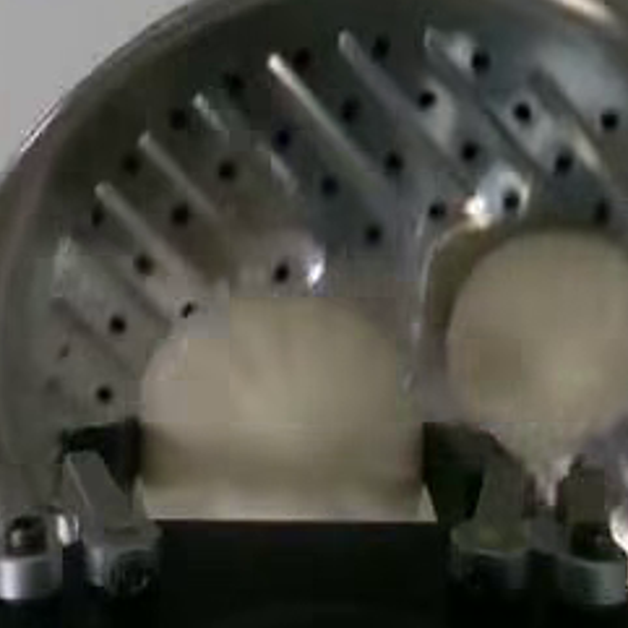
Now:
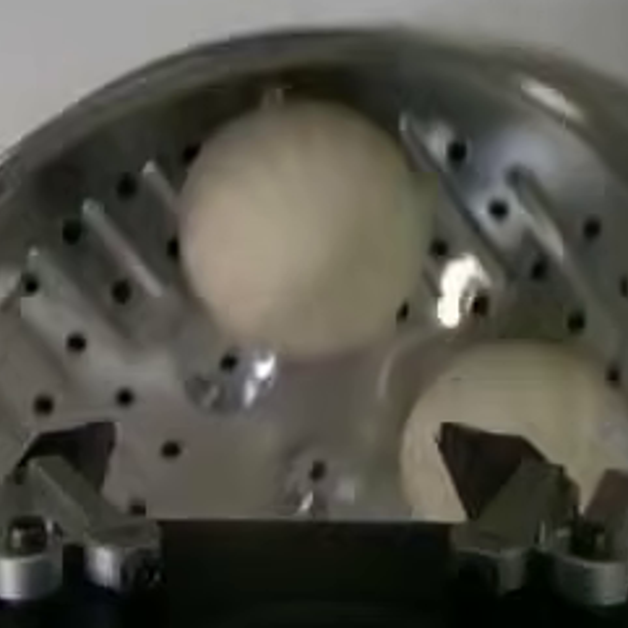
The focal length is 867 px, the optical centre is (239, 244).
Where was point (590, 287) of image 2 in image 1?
[612, 177]
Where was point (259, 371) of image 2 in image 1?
[309, 277]
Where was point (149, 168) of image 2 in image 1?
[198, 98]
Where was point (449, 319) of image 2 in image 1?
[482, 216]
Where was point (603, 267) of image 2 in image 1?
[623, 157]
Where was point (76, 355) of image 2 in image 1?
[143, 277]
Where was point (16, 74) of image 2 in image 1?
[54, 28]
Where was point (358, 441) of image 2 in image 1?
[406, 338]
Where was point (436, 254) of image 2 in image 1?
[466, 156]
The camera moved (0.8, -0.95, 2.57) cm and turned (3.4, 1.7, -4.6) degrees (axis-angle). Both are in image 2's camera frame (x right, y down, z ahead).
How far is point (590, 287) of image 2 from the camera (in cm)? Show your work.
Match in image 1: (612, 177)
Lens distortion: small
Corrected for the turn = (612, 177) rotated by (-3.4, -1.7, 4.6) degrees = (583, 258)
Shift in y = 258 - 287 = -29 px
Pixels from centre = 258 - 244 = 14 px
Depth = (focal length × move down - pixels from centre × move ahead) / shift = (867 × (-0.95) - 14 × 2.57) / (-29) = (-823.65 - 35.98) / (-29) = -859.63 / (-29) = 29.6 cm
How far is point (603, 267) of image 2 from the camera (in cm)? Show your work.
Match in image 1: (623, 157)
Lens distortion: small
Corrected for the turn = (623, 157) rotated by (-3.4, -1.7, 4.6) degrees = (595, 239)
Shift in y = 239 - 267 = -28 px
Pixels from centre = 239 - 244 = -5 px
Depth = (focal length × move down - pixels from centre × move ahead) / shift = (867 × (-0.95) - (-5) × 2.57) / (-28) = (-823.65 - (-12.85)) / (-28) = -810.8 / (-28) = 29.0 cm
